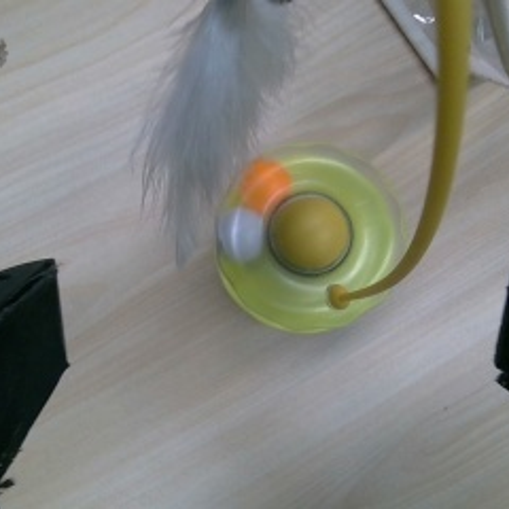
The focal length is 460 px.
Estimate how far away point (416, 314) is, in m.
0.260
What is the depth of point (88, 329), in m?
0.248
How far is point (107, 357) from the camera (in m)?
0.247
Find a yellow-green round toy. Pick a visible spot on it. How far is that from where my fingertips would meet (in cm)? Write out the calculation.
Where the fingertips would meet: at (276, 285), depth ≈ 11.4 cm
Yellow-green round toy: at (312, 238), depth ≈ 20.4 cm
Ahead = object depth - fingertip depth = 20.4 - 11.4 = 9.0 cm
Right of the fingertips ≈ 2.4 cm
Down from the fingertips ≈ -1.5 cm
Straight-line distance = sqrt(ahead^2 + right^2 + down^2) = sqrt(9.0^2 + 2.4^2 + (-1.5)^2) = 9.4 cm
